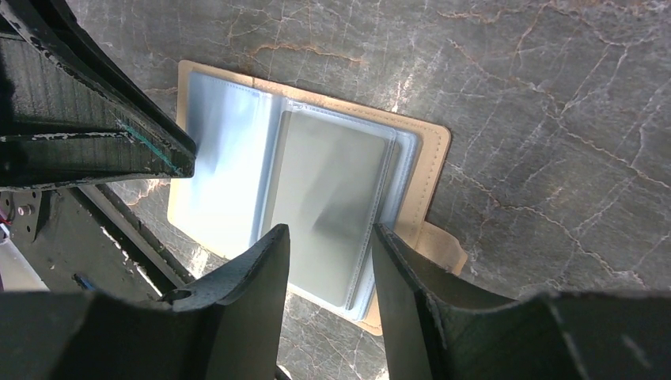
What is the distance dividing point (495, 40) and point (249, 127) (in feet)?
0.39

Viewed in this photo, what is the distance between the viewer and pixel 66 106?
0.474 feet

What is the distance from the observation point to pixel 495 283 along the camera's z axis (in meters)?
0.14

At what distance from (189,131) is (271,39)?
0.07 meters

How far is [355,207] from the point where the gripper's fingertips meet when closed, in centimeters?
1.7

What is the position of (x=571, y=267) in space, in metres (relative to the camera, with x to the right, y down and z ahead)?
(0.089, 0.029, 0.127)

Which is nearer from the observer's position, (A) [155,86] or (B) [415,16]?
(B) [415,16]

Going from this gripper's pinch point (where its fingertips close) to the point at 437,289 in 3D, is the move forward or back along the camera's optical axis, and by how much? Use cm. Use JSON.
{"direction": "back", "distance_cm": 7.2}

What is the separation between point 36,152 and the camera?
147mm

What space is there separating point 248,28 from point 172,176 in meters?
0.09

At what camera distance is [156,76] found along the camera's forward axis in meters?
0.21

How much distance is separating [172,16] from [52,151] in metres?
0.10

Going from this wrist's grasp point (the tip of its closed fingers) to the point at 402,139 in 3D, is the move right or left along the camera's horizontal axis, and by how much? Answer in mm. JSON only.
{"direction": "right", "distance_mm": 30}

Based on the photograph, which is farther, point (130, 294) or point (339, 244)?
point (130, 294)

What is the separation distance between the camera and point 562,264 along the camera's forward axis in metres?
0.13

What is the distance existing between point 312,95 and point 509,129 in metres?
0.09

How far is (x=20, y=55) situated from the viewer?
13.1cm

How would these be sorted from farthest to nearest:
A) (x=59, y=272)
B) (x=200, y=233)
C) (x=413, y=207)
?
1. (x=59, y=272)
2. (x=200, y=233)
3. (x=413, y=207)

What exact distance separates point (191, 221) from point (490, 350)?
0.20 meters

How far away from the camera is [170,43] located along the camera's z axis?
20.4 centimetres

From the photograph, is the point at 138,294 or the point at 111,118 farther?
the point at 138,294

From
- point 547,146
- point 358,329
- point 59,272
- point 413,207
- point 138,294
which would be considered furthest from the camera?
point 59,272

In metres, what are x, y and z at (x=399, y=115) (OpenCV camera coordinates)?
(0.028, -0.032, 0.146)

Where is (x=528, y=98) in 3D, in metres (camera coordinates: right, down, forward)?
(0.072, -0.034, 0.124)

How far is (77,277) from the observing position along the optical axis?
292mm

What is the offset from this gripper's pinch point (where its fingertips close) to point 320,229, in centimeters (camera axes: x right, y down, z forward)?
(-0.5, 0.2, 1.9)

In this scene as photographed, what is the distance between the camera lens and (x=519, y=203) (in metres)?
0.13
